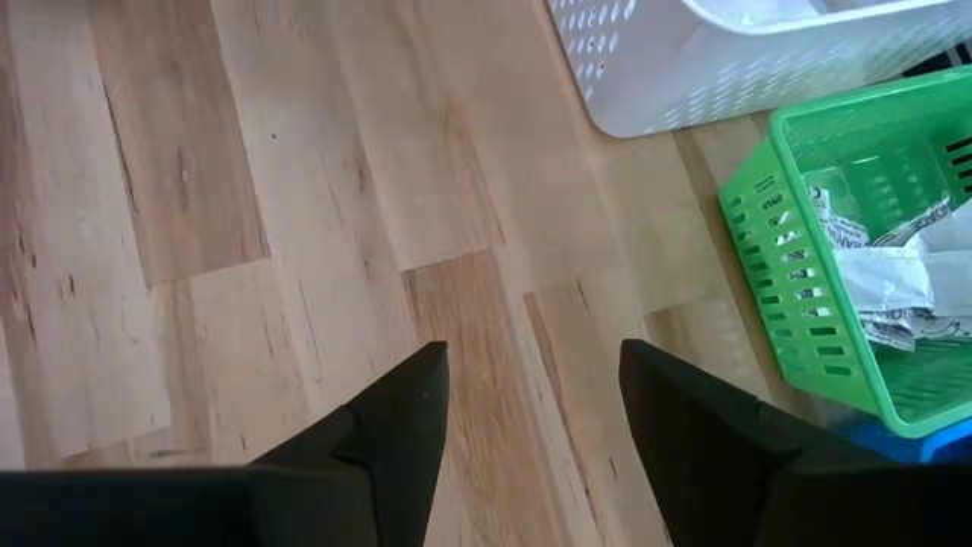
Is the green basket at pixel column 858, row 260 on the gripper's right or left side?
Answer: Looks like right.
How far ahead along the tool axis is the green basket at pixel column 858, row 260 from the TCP (centimetres)? No need to be exact.
Answer: 9 cm from the fingertips.
